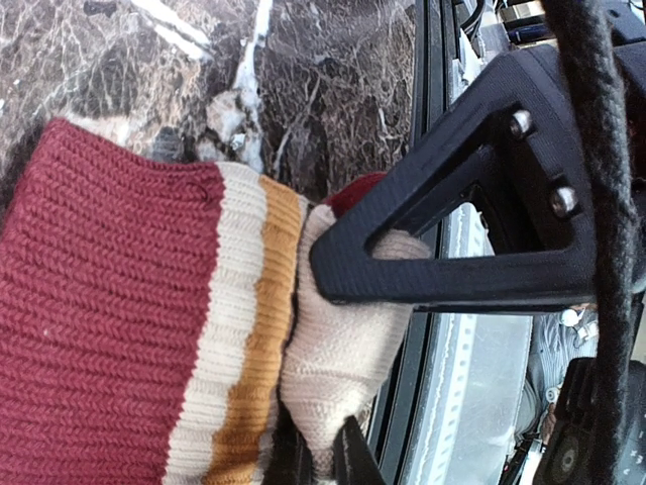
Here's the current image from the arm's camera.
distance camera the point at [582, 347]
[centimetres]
69.1 centimetres
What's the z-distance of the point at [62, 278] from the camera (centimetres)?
5.5 centimetres
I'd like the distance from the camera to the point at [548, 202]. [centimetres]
6.8 centimetres
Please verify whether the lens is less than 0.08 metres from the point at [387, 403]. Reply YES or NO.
NO
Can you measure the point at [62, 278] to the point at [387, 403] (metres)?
0.141 metres
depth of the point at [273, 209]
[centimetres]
8.4 centimetres
